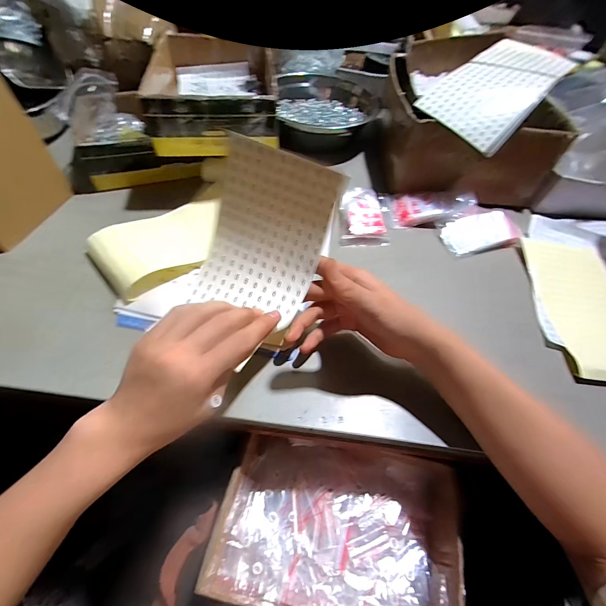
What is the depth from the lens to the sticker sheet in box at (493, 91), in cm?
46.0
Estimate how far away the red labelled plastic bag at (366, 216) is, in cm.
47.5
